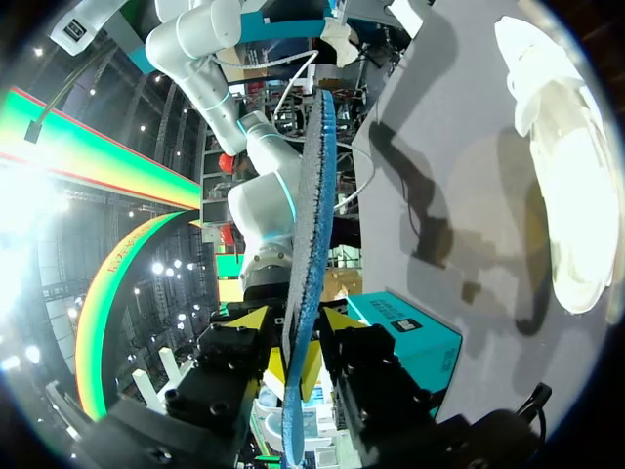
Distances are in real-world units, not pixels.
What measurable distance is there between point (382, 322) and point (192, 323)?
7.29 metres

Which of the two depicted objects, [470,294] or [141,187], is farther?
[141,187]

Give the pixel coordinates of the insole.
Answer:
(312, 216)

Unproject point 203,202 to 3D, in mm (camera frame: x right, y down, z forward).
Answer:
(-1183, -360, 2177)

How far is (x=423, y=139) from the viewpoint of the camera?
0.36 m

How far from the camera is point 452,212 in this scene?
0.30m

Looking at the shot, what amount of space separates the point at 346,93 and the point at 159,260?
19.189ft

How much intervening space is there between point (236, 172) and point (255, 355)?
229.8 centimetres

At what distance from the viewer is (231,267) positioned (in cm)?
679.2

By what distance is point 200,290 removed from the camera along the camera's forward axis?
21.120ft

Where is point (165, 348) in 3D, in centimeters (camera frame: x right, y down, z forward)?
(-374.4, 305.9, 394.5)

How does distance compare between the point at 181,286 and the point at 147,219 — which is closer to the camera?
the point at 147,219

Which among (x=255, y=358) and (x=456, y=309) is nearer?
(x=255, y=358)

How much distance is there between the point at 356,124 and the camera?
238.1 centimetres

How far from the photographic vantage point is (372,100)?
1.95 metres

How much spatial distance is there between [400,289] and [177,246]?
255.99 inches

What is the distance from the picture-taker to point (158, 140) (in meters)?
4.18

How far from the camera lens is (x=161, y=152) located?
13.887 ft
